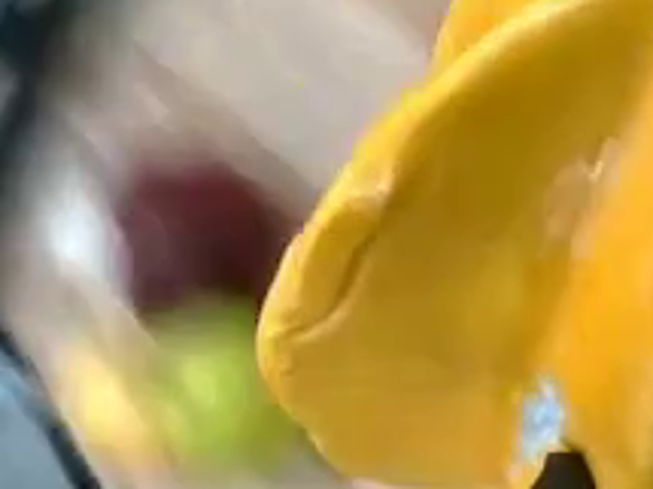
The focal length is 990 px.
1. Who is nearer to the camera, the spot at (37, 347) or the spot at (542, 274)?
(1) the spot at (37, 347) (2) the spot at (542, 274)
(2)
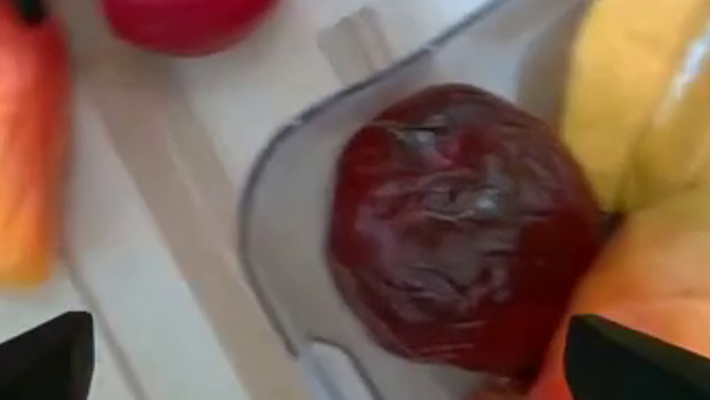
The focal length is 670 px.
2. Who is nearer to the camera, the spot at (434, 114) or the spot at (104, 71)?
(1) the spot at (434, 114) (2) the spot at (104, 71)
(1)
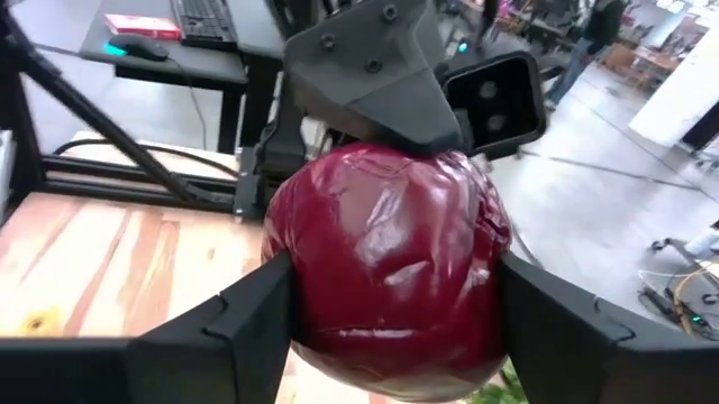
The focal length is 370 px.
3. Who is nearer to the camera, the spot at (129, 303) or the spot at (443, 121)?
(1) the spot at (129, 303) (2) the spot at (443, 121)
(2)
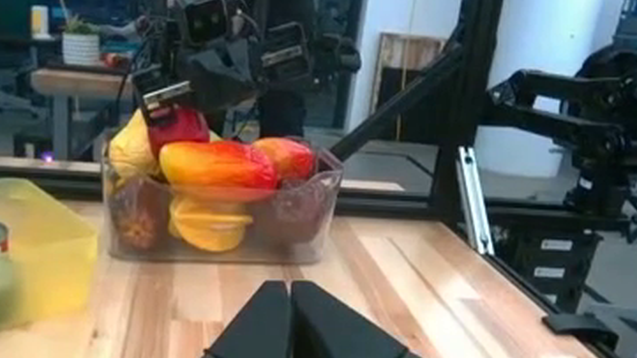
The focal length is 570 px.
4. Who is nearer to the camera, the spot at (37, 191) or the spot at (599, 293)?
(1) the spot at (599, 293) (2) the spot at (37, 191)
(2)
